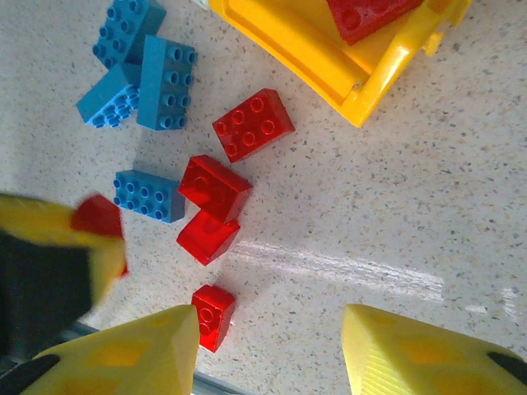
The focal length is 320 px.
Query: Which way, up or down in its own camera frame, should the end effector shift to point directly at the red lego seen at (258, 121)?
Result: Up.
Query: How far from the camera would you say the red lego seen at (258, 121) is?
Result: 21 centimetres.
